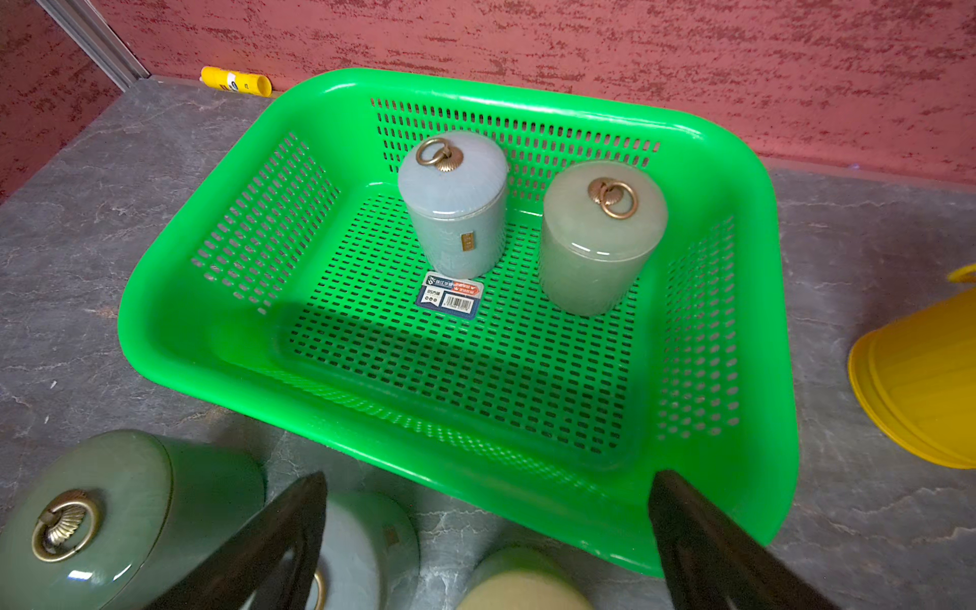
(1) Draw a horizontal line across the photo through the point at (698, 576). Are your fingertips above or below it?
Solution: above
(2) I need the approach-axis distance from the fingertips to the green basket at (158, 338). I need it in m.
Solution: 0.104
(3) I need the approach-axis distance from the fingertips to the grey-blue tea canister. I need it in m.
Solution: 0.169
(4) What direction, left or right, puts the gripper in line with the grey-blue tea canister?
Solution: left
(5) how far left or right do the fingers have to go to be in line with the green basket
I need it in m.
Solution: 0.189 left
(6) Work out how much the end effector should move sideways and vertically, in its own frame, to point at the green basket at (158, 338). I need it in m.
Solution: 0.189 left and 0.020 down
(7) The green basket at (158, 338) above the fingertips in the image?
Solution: yes
